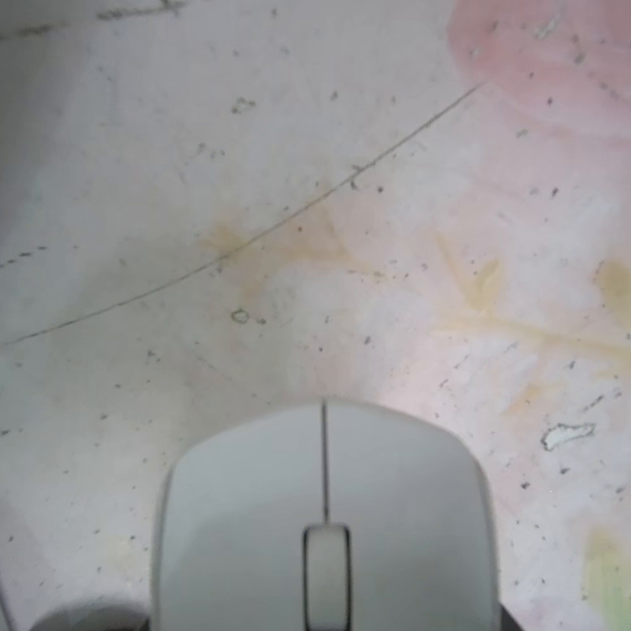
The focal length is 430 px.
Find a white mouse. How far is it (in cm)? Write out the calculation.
Pixel: (327, 622)
Endpoints: (152, 586), (496, 586)
Size in pixels = 496 − 152 = 344 px
Physical size ≈ 5.4 cm
Distance = focal length × physical size ÷ size in pixels = 430 × 5.4 ÷ 344 = 6.8 cm
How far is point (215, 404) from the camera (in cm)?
13.6
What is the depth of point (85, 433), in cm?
13.6
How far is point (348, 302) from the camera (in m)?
0.128
